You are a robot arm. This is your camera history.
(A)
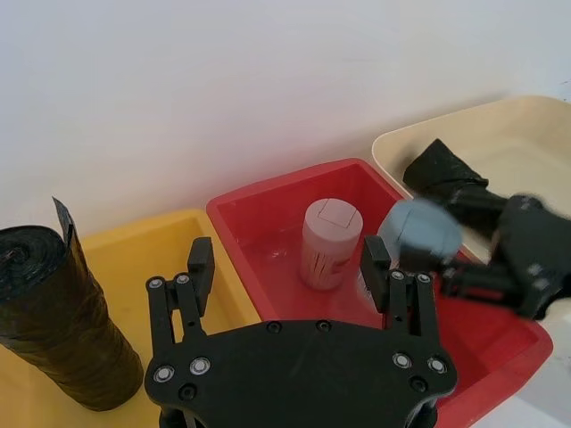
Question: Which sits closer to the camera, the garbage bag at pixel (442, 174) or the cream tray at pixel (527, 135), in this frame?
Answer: the garbage bag

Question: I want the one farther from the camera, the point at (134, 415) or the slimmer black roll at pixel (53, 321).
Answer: the point at (134, 415)

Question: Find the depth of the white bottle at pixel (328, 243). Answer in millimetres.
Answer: about 297mm

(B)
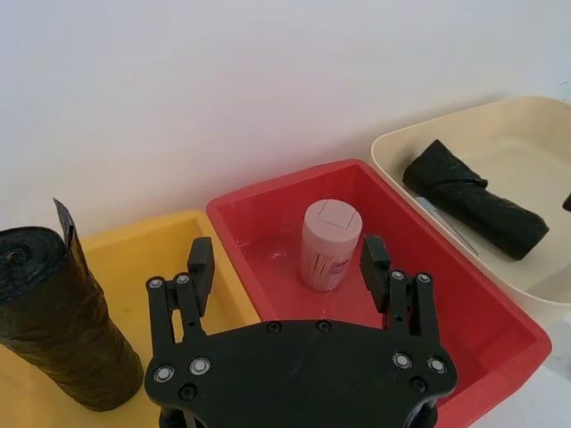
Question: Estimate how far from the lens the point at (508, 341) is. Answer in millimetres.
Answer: about 284mm

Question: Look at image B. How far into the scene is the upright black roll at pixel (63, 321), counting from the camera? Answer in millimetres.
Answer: about 170mm

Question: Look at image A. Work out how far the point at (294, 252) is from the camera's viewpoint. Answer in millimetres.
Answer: about 387mm

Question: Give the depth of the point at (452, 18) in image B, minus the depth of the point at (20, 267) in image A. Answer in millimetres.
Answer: 250mm

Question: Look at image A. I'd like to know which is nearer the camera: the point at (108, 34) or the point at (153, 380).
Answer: the point at (153, 380)

